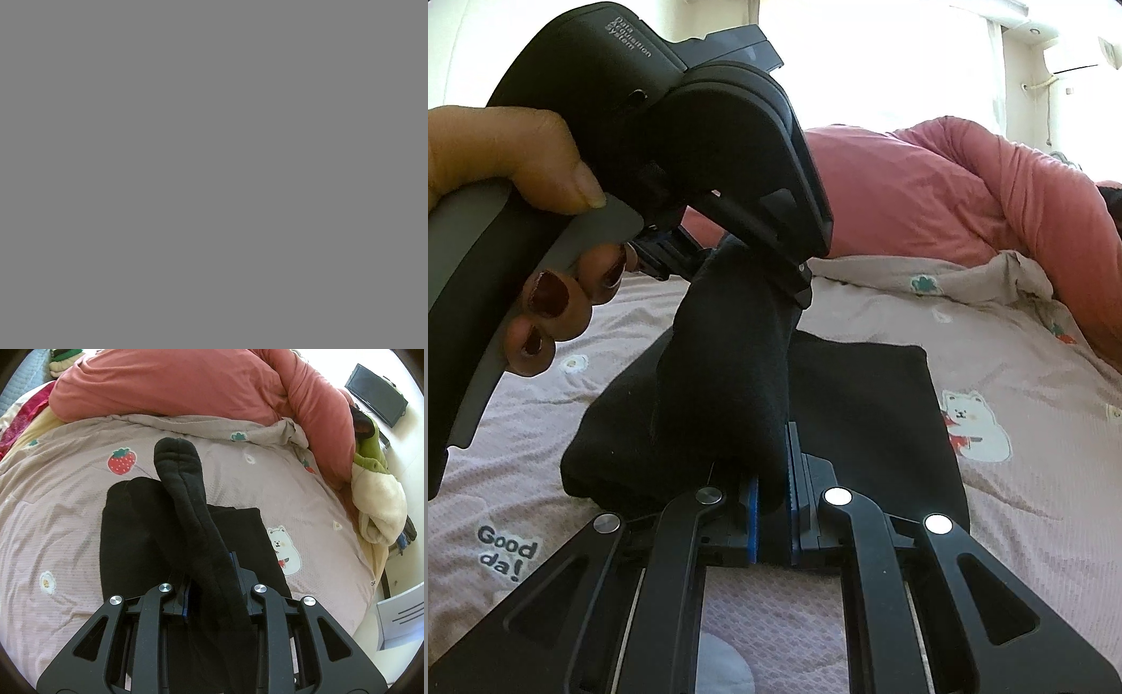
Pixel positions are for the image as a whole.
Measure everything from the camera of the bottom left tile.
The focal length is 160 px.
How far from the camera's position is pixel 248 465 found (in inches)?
13.62

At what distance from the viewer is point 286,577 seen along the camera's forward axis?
0.757ft

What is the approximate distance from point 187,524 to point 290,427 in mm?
439

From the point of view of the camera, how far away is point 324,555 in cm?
27.1

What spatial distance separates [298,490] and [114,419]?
489 millimetres

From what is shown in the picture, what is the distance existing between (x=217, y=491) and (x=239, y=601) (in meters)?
0.229

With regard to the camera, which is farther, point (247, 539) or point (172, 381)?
point (172, 381)

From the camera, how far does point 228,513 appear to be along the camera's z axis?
230 millimetres

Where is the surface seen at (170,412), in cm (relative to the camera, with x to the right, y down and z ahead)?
(-9.7, -24.5, 31.3)

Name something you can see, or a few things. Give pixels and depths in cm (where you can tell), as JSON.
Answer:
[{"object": "pinkish printed bed cover", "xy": [53, 507]}, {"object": "bunched pink duvet", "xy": [185, 383], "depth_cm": 25.9}, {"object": "dark screen", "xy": [375, 402]}, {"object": "black garment", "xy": [127, 540]}]

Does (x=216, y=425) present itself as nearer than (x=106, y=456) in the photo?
No

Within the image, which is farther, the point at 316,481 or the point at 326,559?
the point at 316,481

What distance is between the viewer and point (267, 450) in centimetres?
40.4

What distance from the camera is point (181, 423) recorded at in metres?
0.314

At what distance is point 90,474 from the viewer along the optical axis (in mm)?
230

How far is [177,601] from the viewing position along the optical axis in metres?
0.073

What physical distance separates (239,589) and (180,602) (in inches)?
1.18

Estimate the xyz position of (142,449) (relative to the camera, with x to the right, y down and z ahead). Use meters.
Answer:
(-0.141, -0.141, 0.290)
